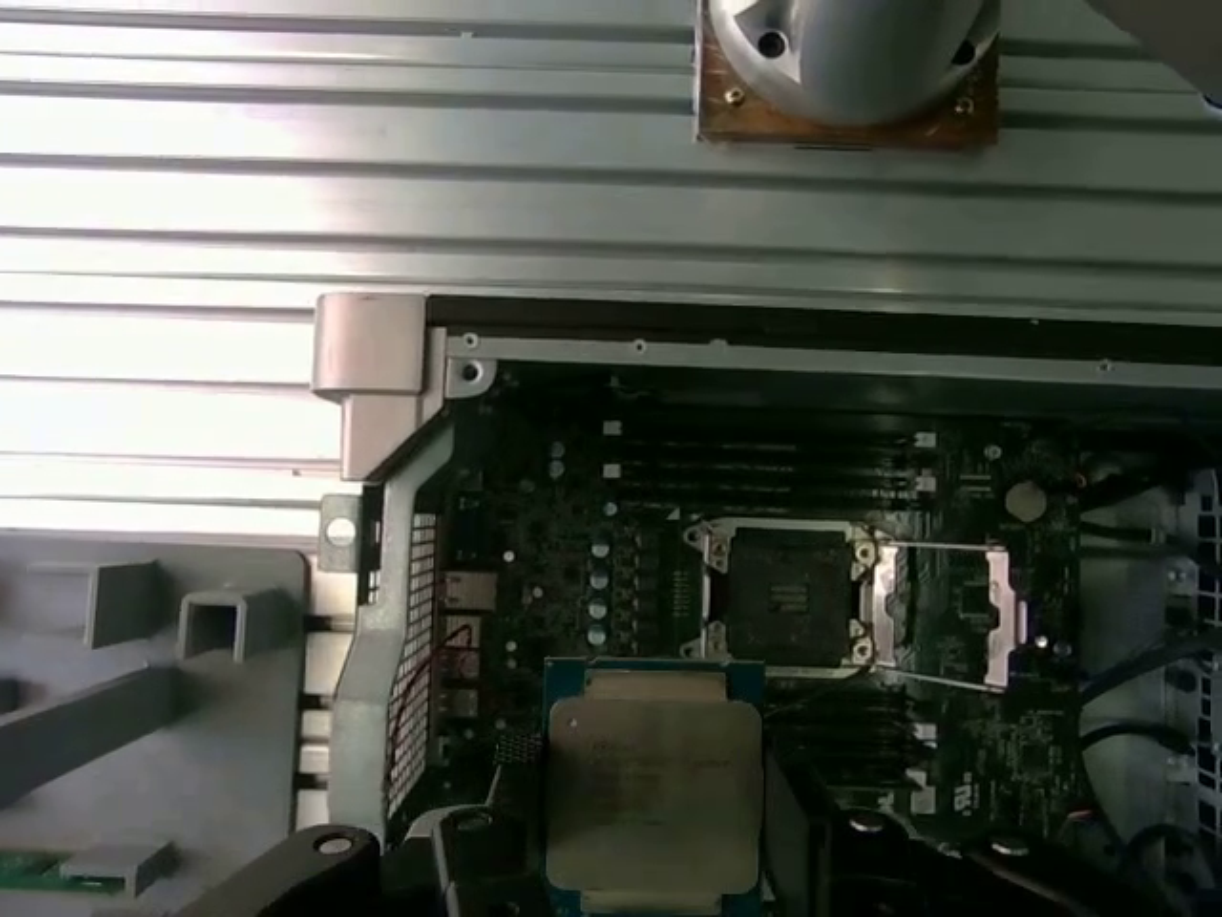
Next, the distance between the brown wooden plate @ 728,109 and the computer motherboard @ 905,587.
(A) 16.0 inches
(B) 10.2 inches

(B)

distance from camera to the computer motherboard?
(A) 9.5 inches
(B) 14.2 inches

(B)

